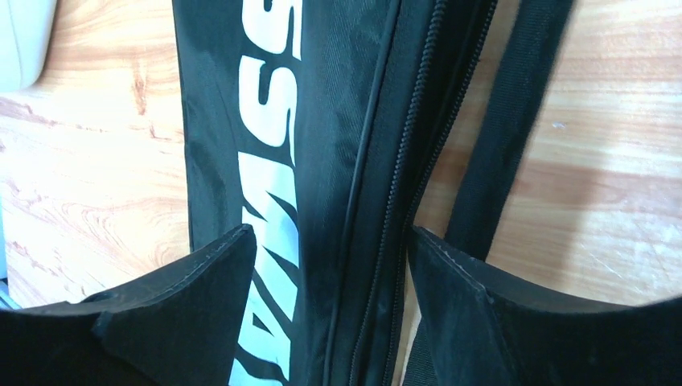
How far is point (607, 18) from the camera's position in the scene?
109 millimetres

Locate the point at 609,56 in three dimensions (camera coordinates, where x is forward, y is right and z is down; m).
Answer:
(0.110, 0.088, -0.043)

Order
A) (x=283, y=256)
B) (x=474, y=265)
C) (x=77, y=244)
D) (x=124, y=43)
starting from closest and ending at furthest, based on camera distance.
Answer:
(x=474, y=265), (x=283, y=256), (x=124, y=43), (x=77, y=244)

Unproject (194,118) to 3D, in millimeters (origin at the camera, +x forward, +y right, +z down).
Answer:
(201, -84, -42)

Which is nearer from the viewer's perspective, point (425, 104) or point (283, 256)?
point (425, 104)

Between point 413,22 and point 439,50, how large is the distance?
0.037ft

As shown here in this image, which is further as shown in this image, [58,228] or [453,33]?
[58,228]

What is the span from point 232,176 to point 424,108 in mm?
118

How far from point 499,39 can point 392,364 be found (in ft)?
0.46

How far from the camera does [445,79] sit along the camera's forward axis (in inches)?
4.30

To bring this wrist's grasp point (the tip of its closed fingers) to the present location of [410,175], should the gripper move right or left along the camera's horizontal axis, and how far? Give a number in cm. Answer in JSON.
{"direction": "right", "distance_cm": 3.1}

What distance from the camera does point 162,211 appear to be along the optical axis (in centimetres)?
25.2

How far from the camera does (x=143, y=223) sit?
268 mm

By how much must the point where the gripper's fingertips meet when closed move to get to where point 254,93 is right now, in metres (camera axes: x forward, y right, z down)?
(0.017, -0.034, -0.065)

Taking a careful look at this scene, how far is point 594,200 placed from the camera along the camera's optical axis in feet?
0.38

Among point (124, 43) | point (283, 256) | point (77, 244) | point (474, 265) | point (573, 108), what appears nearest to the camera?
point (474, 265)

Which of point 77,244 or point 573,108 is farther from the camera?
point 77,244

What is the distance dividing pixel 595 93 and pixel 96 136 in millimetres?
341

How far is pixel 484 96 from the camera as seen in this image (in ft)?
0.43

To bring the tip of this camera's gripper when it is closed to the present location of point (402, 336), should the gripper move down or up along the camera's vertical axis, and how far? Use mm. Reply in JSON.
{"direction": "down", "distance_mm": 48}

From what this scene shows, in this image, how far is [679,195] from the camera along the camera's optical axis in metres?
0.10

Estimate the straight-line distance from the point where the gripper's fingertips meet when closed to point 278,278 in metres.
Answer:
0.04

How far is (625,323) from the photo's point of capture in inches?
1.76

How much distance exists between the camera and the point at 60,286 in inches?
14.49

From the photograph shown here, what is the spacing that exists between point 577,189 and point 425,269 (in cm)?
6.0

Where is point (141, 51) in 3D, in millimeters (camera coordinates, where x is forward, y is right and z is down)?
(244, -140, -99)
